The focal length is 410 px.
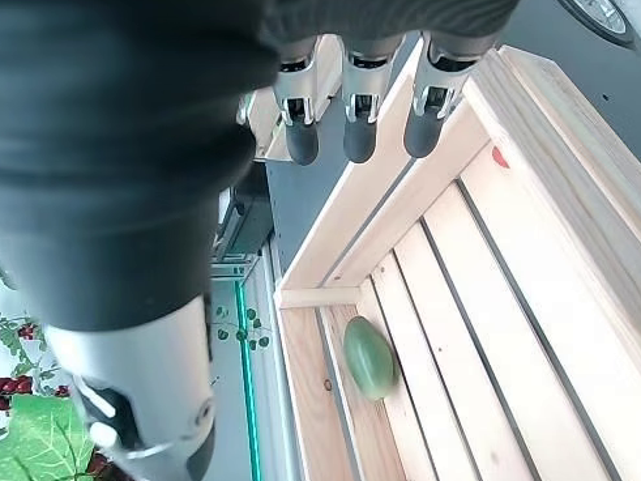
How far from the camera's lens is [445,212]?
414 millimetres

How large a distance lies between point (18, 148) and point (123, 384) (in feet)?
0.129

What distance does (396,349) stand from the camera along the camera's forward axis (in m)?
0.490

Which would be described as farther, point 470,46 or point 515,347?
point 515,347

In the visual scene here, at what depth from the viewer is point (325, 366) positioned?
0.525 metres

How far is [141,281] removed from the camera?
0.059 metres

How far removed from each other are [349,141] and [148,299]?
15.7cm

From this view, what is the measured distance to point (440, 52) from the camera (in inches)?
5.27

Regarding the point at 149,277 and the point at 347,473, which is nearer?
the point at 149,277

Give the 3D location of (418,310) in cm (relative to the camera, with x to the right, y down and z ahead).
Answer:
(10.7, 7.7, 45.1)

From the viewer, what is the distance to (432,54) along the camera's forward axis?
0.139m

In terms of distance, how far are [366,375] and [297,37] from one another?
0.462 meters

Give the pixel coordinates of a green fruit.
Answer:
(371,358)

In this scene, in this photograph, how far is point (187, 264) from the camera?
63mm

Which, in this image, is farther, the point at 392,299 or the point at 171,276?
the point at 392,299

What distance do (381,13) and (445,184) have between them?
34.5 cm

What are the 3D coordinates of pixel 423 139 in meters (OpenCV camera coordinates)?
(0.045, -0.044, 0.183)

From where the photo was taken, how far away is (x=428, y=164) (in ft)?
1.229
